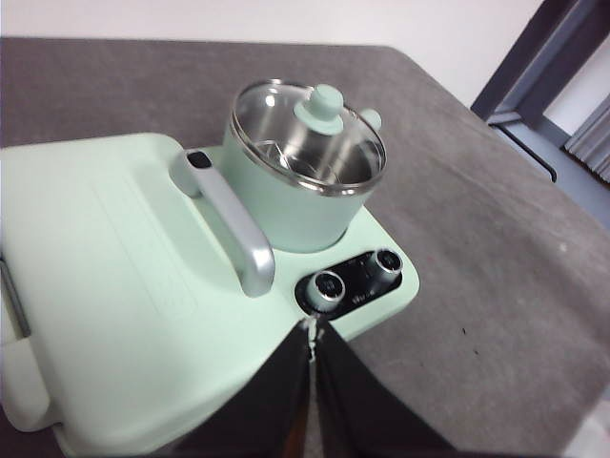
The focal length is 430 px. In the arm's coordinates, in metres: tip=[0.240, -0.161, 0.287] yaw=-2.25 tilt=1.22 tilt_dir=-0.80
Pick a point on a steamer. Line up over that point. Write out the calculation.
Steamer: at (296, 199)
Going straight down, the gripper lands: below the picture
Gap right in the picture ~ 0.025 m
Gap up in the picture ~ 0.224 m
Picture right, in the arm's axes = (cos(yaw), sin(yaw)) = (cos(-2.25), sin(-2.25)) = (-0.628, -0.778)
Picture up, in the arm's axes = (-sin(yaw), cos(yaw)) = (0.778, -0.628)
Move = gap right * picture right + gap up * picture up = 0.025 * (-0.628, -0.778) + 0.224 * (0.778, -0.628) = (0.159, -0.160) m
Goal = tip + move = (0.240, -0.161) + (0.159, -0.160) = (0.399, -0.321) m
Distance to move = sqrt(0.159**2 + (-0.160)**2) = 0.226 m
Lined up to begin with (within 0.02 m)? 0.226 >= 0.02, so no
